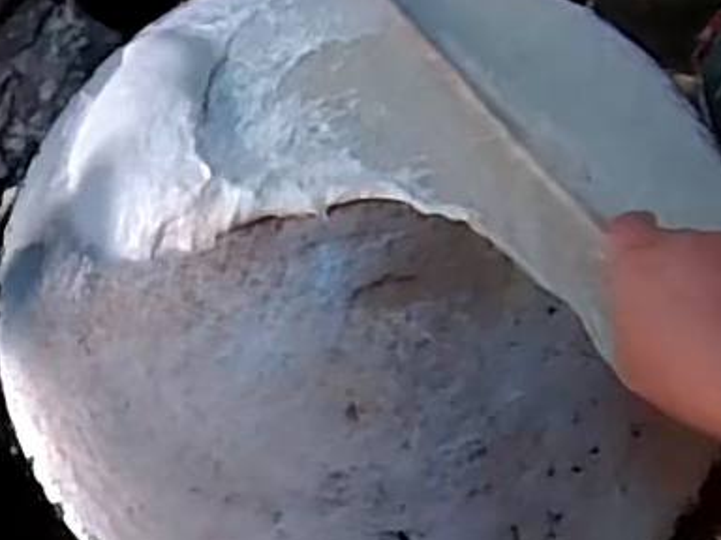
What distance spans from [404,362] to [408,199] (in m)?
0.084

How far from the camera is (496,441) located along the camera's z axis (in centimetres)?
53.9

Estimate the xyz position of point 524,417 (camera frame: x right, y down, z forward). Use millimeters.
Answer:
(76, 68, 541)

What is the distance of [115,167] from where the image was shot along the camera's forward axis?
58.7 cm

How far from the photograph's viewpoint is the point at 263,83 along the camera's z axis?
610 millimetres

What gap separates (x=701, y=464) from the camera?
0.537 metres

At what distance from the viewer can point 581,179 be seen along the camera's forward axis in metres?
0.585

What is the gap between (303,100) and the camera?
60.4 centimetres

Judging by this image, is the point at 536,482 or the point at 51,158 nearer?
the point at 536,482

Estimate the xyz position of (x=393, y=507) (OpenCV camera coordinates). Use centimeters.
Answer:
(1.5, 10.8, 53.1)

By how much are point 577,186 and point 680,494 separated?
0.515 ft

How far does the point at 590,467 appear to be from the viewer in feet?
1.766

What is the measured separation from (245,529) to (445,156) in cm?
20.9

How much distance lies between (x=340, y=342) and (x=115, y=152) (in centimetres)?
15.7

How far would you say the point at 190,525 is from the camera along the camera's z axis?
537mm

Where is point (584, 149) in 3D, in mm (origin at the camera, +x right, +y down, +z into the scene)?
(117, -64, 595)

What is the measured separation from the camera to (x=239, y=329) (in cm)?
55.8

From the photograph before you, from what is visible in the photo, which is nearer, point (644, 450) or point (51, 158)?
point (644, 450)

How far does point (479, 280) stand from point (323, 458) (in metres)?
0.115

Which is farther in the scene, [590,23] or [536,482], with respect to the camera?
[590,23]

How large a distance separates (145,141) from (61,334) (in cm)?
10.7
